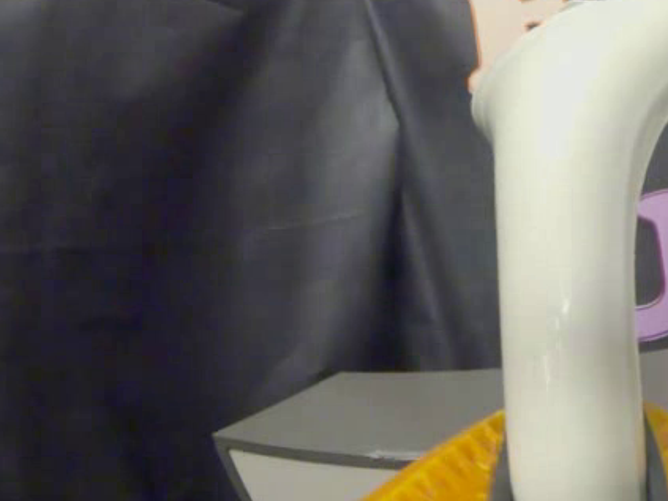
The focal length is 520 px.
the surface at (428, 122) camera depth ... 91 cm
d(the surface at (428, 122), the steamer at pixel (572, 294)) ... 86 cm
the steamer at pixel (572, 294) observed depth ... 11 cm
